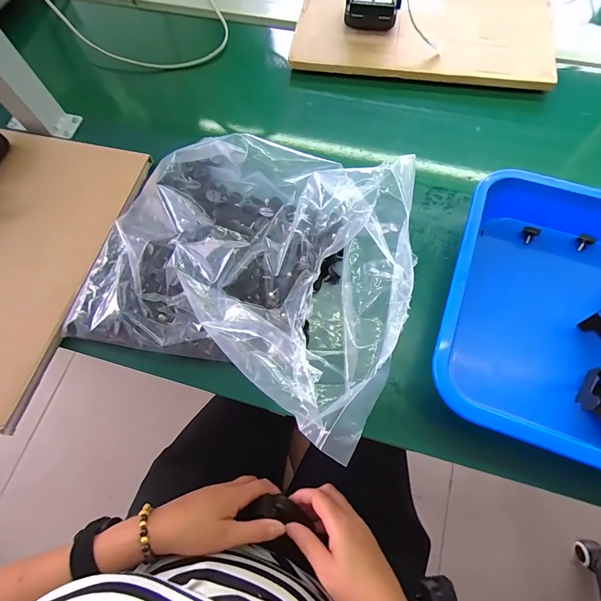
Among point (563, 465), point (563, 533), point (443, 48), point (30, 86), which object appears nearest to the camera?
point (563, 465)

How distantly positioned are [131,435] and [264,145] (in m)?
1.385

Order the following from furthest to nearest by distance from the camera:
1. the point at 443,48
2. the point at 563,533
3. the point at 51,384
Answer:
the point at 51,384
the point at 563,533
the point at 443,48

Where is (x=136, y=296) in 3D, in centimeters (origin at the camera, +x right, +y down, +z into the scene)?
(-16.4, -0.4, 35.7)

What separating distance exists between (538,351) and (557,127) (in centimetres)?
31.0

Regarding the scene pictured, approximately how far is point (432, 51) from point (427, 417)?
48.0cm

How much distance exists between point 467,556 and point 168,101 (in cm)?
147.8

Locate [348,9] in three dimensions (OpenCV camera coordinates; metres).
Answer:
(0.066, -0.402, 0.492)

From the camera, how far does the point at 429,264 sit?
38.9 centimetres

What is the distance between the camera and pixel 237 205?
0.397 metres

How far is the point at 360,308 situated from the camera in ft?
1.159

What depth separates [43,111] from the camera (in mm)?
430

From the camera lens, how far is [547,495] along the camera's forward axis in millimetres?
944

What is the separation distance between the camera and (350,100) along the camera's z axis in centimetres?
49.7

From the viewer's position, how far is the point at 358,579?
0.328 meters

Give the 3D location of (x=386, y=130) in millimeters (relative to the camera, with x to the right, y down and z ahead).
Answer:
(118, -231, 484)

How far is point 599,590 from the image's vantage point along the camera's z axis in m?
0.838

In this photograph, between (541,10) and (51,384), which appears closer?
(541,10)

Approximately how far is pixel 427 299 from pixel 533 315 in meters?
0.104

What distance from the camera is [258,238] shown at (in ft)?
1.223

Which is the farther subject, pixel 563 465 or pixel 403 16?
pixel 403 16

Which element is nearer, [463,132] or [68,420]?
[463,132]

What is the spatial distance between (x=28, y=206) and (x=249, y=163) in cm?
33.1
